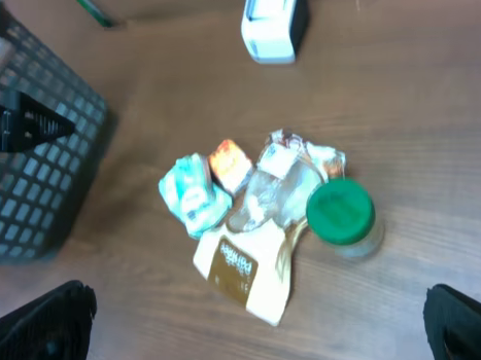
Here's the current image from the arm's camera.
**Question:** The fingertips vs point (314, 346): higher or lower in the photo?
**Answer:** Higher

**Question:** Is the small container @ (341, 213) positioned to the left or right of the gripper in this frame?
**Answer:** Right

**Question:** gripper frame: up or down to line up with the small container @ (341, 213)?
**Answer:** Down

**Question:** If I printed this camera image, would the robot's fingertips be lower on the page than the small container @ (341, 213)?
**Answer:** Yes

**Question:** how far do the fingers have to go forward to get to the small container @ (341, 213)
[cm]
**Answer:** 20.9 cm

